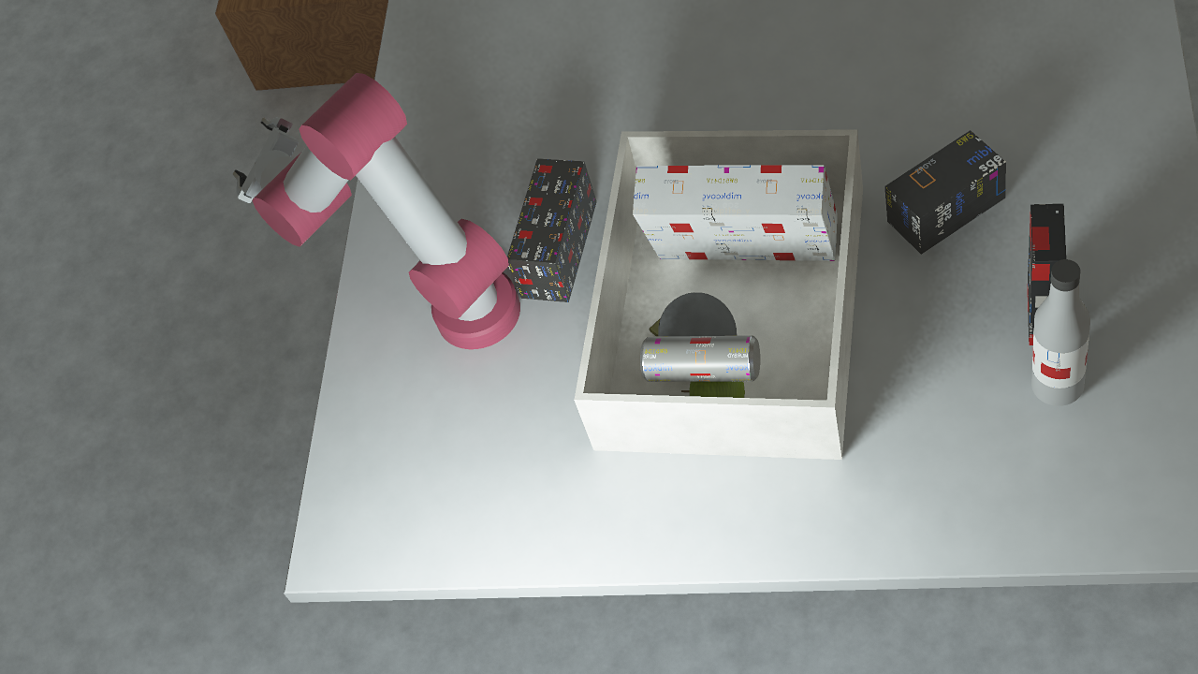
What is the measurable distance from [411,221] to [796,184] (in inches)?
18.13

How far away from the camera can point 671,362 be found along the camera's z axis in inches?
76.80

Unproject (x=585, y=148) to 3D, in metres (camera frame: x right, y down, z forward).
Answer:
(-0.019, -0.259, 2.310)

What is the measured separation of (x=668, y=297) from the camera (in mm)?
2143

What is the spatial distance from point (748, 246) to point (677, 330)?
0.472ft

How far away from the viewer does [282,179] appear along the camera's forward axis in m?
2.12

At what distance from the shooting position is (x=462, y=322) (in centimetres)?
214.3

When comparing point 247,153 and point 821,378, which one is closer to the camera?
point 821,378

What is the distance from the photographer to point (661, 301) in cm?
214.1

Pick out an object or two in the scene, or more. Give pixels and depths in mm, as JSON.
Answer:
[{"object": "bottle", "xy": [1060, 339], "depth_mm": 1844}, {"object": "can", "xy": [700, 358], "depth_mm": 1941}]

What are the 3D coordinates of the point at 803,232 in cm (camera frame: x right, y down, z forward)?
(24.7, -12.6, 202.8)

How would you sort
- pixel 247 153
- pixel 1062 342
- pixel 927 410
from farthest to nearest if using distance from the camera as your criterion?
1. pixel 247 153
2. pixel 927 410
3. pixel 1062 342

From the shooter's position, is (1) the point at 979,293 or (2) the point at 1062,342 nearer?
(2) the point at 1062,342

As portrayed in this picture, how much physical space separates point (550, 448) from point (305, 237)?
0.42 meters

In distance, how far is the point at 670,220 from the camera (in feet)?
6.64

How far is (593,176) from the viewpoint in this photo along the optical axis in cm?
227.9

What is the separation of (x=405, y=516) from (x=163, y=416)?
57.70 inches

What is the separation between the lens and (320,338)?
3.39 m
